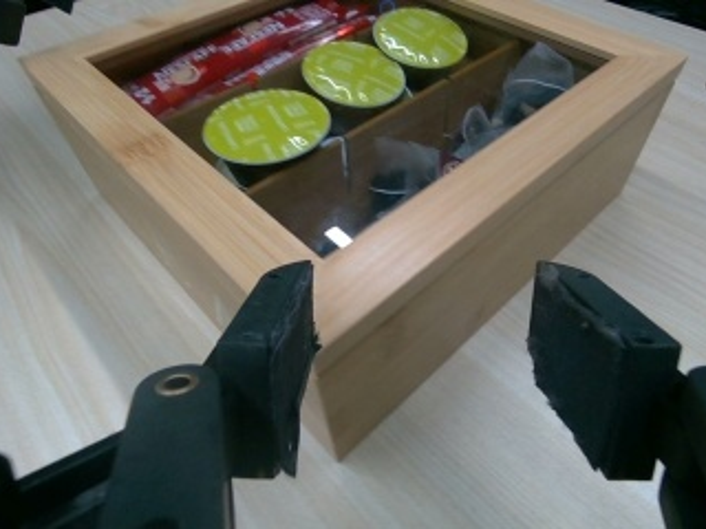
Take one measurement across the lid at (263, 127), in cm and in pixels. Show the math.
True size ≈ 5.3 cm
Opposite edges: (204, 127), (327, 127)
Size in the image = 327 - 204 = 123 px
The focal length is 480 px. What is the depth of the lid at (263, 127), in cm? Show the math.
Depth = focal length * true size / size in the image = 480 * 5.3 / 123 = 20.7 cm
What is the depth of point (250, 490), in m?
0.186
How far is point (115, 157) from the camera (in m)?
0.181
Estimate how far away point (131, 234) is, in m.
0.276
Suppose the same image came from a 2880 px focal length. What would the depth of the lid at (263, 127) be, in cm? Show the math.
Depth = focal length * true size / size in the image = 2880 * 5.3 / 123 = 124.1 cm
